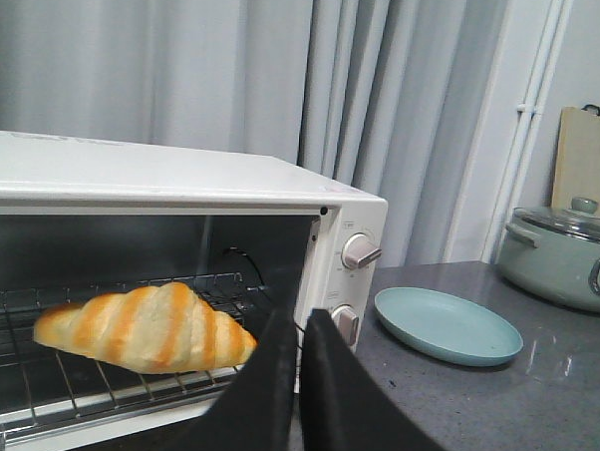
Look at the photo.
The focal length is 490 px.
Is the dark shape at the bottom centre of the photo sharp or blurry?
It is blurry.
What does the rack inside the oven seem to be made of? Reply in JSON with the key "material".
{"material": "metal"}
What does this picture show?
A white toaster oven with its front open and a bread-like item on its rack sits on a dark counter, with a light blue plate and a lidded pot to the right.
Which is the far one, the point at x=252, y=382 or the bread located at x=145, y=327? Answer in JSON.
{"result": "bread located at x=145, y=327"}
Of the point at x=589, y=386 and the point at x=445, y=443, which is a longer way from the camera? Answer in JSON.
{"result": "point at x=589, y=386"}
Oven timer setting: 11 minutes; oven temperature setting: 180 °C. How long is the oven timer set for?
11 minutes
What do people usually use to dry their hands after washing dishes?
A towel
